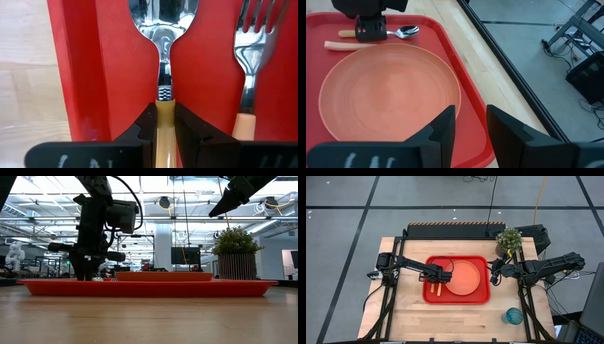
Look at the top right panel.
How much farther into the scene does point [590, 75] lie than the tray near [460, 61]? Answer: ~151.6 cm
I want to know how far point [342, 127] is from the camera. Answer: ~23.3 cm
Find the depth of point [396, 49]. Answer: ~34.5 cm
Is point [570, 70] nearer the camera than point [586, 130] is? Write 1 for yes and 0 for no. Answer: 0
Compared with point [381, 89], is point [495, 9] farther from the camera? Write 1 for yes and 0 for no. Answer: 1
